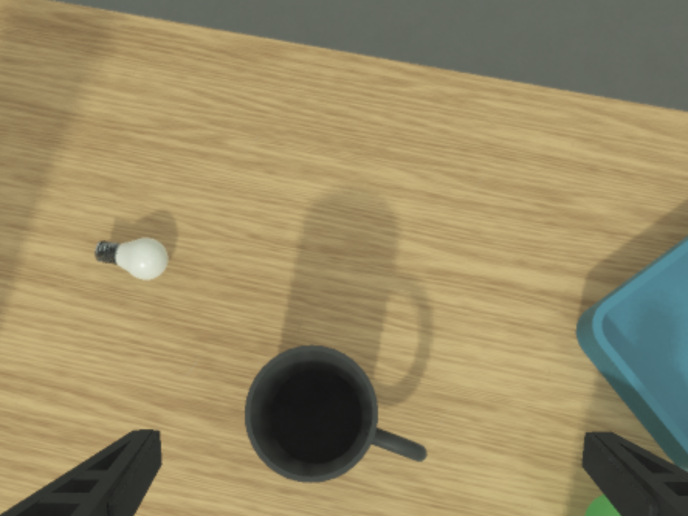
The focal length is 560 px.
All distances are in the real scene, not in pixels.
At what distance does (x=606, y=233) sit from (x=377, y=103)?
0.212 m

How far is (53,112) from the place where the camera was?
0.469 metres

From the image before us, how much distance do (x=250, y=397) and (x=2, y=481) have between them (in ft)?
0.736

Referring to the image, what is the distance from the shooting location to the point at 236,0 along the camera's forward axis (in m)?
1.551

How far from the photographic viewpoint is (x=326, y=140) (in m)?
0.467

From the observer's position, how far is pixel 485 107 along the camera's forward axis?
48.0cm

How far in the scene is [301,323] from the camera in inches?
16.63

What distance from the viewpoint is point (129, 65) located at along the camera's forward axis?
484 millimetres

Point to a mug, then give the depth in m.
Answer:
(316, 416), 0.399 m

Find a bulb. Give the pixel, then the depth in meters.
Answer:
(134, 256), 0.403 meters

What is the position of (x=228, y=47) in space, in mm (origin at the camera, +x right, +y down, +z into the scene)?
(-101, -183, 491)

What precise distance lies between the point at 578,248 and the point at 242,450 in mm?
298

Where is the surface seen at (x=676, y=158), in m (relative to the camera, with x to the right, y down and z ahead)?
(0.271, -0.081, 0.470)

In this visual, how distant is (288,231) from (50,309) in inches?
7.53

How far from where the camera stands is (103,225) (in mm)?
441

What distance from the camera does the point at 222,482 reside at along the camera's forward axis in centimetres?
38.8
